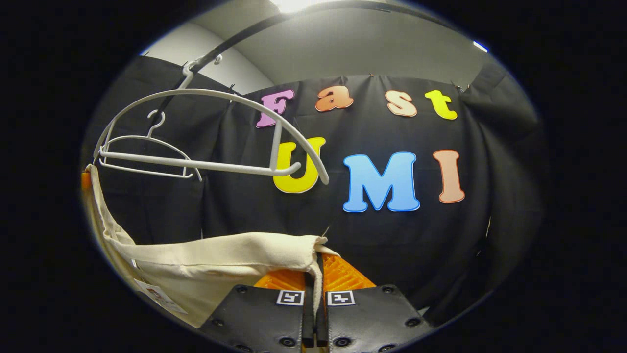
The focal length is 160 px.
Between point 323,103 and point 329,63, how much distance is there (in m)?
1.89

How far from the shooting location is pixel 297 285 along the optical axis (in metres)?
0.08

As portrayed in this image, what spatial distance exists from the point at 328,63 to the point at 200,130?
2.22 meters

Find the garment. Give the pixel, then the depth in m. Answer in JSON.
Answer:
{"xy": [215, 255], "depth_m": 0.116}

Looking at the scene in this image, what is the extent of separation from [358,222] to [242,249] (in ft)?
1.85

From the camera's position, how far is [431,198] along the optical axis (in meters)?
0.53

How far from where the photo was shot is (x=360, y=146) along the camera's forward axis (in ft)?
2.28

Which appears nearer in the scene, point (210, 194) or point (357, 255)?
point (357, 255)

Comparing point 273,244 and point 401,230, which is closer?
point 273,244

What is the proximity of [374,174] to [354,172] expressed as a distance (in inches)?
3.45

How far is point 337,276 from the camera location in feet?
0.29

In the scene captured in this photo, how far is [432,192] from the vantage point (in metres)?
0.53

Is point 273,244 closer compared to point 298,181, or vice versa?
point 273,244

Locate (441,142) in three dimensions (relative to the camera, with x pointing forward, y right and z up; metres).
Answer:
(0.556, 0.618, 0.209)

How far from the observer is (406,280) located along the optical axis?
46.7 centimetres

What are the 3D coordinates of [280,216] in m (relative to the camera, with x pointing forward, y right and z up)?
(0.716, -0.162, -0.196)

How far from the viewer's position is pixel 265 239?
12.3 cm

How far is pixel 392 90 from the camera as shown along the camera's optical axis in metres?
0.71
